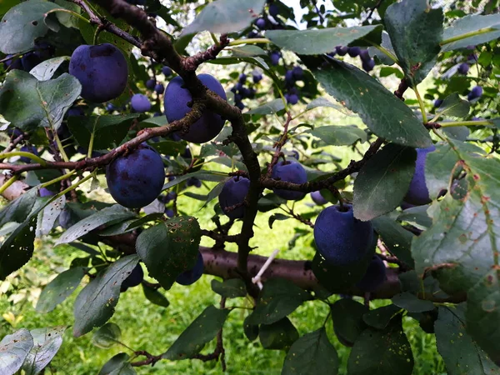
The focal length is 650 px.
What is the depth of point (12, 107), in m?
0.388
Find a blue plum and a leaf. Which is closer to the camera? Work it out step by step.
Blue plum: pixel (182, 108), depth: about 38.6 cm
Leaf: pixel (372, 103), depth: about 33.0 cm
Compare the depths: 33.0 < 38.6
Closer: leaf
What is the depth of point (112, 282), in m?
0.464
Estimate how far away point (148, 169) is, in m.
0.398
